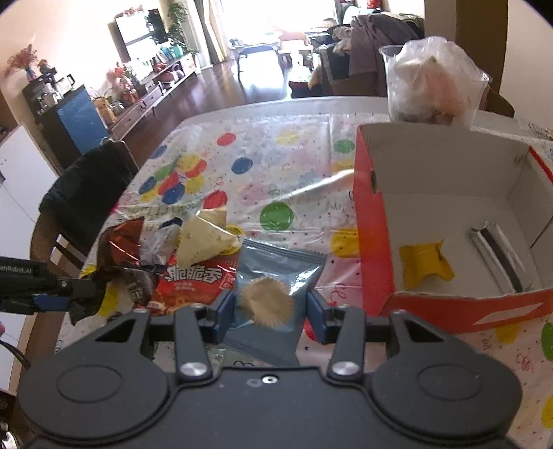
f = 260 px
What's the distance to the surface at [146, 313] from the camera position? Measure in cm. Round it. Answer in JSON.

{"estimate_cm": 8}

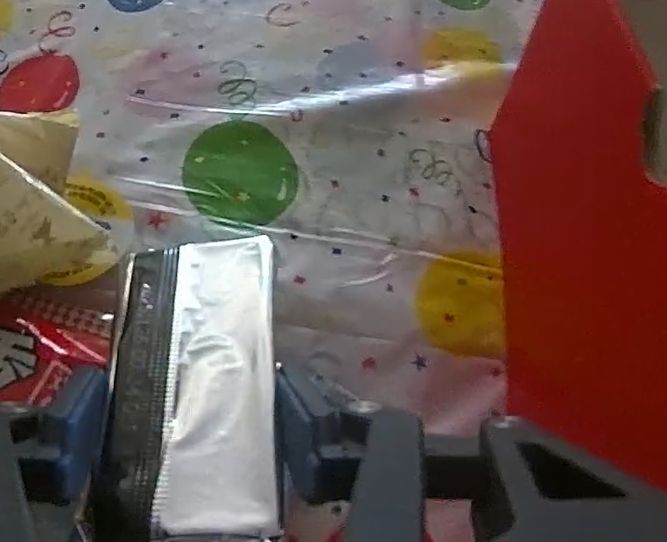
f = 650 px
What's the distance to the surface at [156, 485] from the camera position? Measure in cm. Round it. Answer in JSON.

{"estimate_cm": 12}

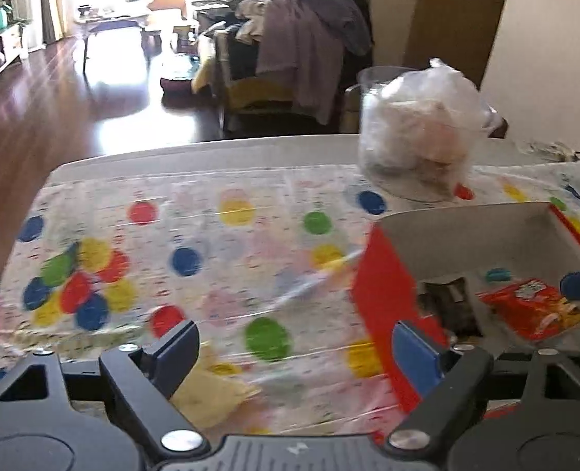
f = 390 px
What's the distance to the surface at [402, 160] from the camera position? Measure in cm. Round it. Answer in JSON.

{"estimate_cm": 57}

